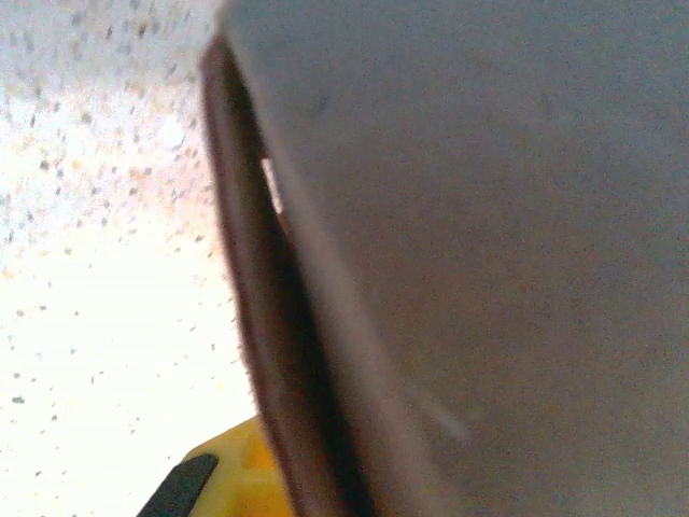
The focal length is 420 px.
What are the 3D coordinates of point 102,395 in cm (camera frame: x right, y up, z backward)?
(-10.1, -5.8, -17.4)

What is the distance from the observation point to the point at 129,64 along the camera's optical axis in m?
0.13

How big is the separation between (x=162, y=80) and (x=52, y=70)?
30mm

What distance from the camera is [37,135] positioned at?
0.13 m

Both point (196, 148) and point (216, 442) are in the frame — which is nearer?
point (216, 442)

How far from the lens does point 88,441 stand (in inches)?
7.07

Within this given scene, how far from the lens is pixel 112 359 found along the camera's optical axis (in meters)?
0.17

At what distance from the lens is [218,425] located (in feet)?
0.69

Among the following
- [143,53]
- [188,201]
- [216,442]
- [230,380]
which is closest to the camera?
[216,442]

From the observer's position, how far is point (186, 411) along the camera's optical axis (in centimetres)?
19.8

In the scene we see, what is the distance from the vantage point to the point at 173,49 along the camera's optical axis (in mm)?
134

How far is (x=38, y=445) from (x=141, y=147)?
0.13 m

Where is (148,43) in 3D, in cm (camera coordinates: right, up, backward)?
(-6.2, 6.7, -13.0)

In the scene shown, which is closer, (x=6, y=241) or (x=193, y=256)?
(x=6, y=241)

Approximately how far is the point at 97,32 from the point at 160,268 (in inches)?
3.21

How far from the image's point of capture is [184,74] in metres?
0.14

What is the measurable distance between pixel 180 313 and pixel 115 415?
2.15 inches

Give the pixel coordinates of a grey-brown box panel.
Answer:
(484, 248)
